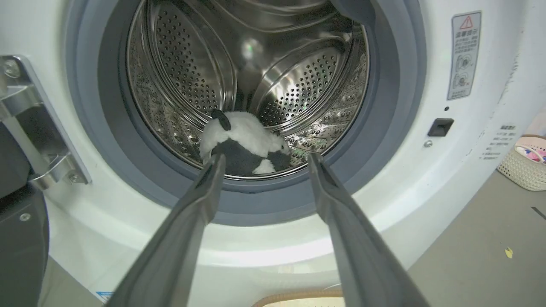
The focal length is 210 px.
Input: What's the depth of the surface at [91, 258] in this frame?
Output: 29.7 centimetres
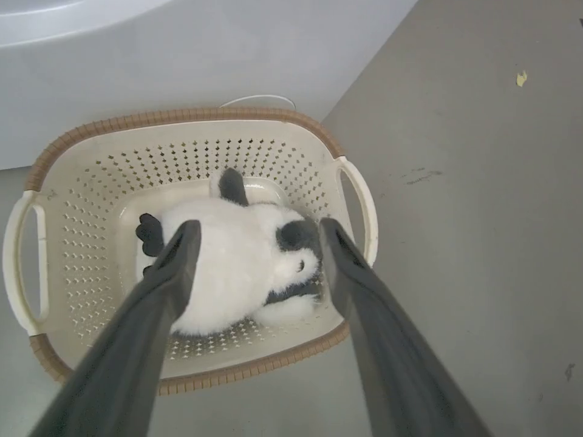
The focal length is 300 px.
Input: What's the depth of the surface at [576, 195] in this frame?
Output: 60.7 centimetres
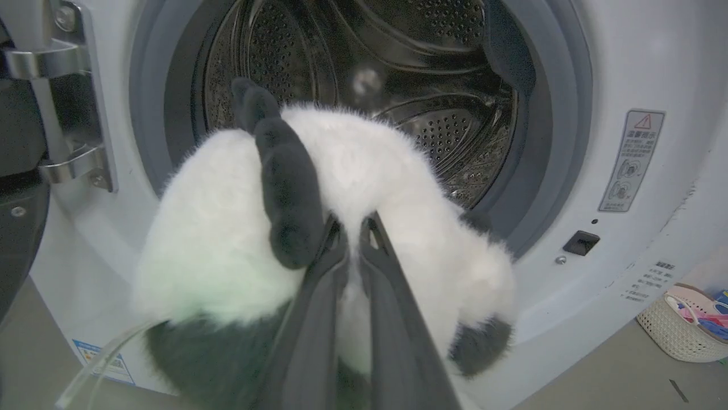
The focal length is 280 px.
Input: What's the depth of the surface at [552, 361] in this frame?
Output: 29.1 centimetres
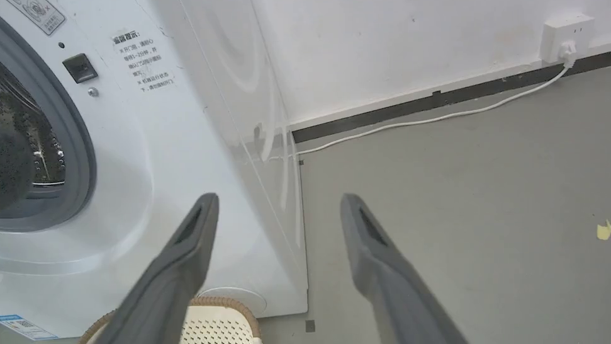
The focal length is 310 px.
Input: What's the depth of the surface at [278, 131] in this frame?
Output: 62.6 centimetres
